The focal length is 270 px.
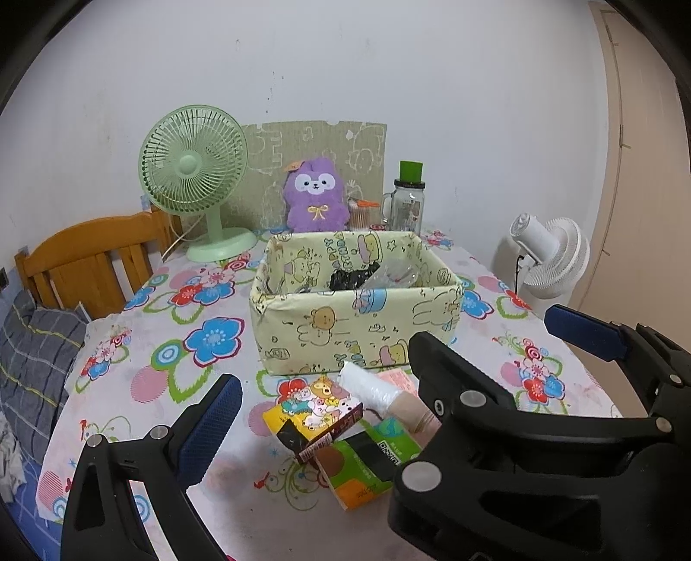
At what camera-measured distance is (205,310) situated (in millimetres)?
359

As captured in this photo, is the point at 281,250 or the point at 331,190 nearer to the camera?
the point at 281,250

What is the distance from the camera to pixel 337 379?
0.865 feet

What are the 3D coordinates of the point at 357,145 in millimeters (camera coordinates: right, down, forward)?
(23, -398, 594)

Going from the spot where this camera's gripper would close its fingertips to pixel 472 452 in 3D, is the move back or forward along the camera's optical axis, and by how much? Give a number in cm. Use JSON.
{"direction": "back", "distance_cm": 8.0}

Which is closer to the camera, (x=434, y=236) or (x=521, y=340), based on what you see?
(x=521, y=340)

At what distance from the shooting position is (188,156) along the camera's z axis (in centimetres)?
34.3

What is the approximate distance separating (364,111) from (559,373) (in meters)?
0.682

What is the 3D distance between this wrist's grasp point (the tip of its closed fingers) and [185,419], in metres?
0.080

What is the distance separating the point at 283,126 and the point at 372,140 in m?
0.228

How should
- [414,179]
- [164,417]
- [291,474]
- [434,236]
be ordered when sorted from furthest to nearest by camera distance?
[434,236] > [414,179] > [164,417] > [291,474]

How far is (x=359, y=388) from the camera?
0.753 feet

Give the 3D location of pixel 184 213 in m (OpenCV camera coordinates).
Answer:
(-0.316, -0.170, 0.423)

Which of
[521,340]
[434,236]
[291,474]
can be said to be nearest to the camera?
[291,474]

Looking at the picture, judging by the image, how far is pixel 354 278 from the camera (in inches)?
13.21

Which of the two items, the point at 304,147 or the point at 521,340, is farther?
the point at 304,147

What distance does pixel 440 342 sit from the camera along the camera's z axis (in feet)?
0.309

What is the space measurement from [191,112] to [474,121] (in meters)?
0.723

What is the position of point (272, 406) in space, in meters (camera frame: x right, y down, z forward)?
(-0.073, 0.100, 0.233)

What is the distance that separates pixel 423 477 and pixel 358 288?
0.286 m

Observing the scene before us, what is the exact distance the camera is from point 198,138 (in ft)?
1.112

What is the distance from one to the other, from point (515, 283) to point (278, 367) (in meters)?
0.773

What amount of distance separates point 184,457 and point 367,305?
180mm

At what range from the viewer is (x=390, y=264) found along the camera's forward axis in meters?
0.365

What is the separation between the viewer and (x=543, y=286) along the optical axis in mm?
646

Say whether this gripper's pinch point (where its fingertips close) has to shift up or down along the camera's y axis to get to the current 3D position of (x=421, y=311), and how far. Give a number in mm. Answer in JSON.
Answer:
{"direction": "up", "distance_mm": 25}

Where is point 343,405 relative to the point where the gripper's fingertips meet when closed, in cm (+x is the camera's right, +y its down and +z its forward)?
(-0.4, 5.2, 8.0)
